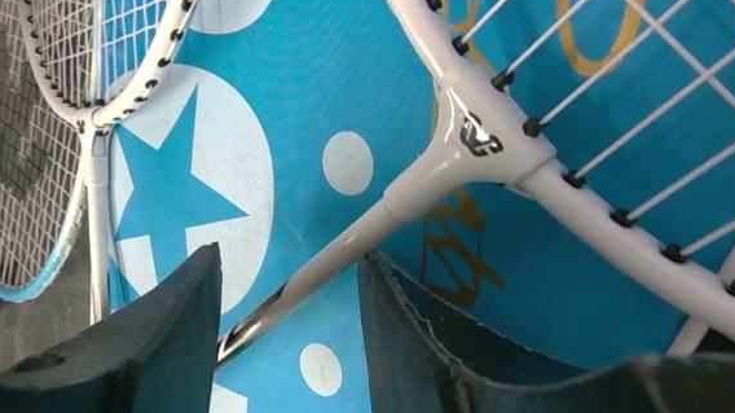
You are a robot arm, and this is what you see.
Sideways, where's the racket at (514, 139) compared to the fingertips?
Estimate: 3.8 centimetres to the right.

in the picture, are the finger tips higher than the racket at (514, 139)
No.

